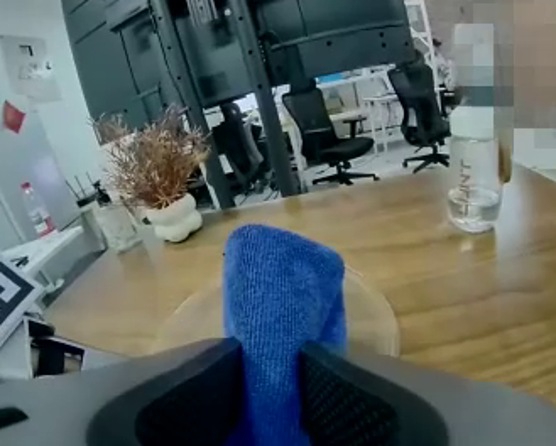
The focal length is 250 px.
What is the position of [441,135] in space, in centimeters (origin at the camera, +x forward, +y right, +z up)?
(199.0, 147.2, 77.7)

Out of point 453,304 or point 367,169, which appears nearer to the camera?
point 453,304

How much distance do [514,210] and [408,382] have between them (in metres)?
0.41

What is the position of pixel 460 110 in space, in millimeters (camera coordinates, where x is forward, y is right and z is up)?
(264, 229, 140)

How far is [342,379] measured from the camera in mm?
75

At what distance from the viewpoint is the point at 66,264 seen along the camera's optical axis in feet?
4.13

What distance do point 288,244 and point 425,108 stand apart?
7.990 ft

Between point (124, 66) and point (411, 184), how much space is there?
986 mm

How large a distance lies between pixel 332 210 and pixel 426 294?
256 mm

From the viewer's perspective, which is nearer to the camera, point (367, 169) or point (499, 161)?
point (499, 161)

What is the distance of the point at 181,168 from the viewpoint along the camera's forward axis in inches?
18.75

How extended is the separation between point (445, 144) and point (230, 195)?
7.483 ft

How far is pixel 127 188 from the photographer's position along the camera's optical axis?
447 mm

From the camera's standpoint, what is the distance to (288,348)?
0.341 feet

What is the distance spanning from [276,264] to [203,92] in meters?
0.77

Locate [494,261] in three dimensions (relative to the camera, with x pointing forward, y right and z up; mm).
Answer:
(248, 256, -46)

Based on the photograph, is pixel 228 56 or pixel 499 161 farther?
pixel 228 56

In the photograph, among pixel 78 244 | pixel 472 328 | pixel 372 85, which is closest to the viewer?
pixel 472 328

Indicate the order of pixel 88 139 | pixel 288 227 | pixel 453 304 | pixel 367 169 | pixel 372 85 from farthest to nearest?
pixel 372 85, pixel 367 169, pixel 88 139, pixel 288 227, pixel 453 304

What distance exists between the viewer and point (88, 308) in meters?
0.38

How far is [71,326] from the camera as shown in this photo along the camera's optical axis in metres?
0.34

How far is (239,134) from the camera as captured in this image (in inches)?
74.03

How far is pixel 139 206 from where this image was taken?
19.24 inches
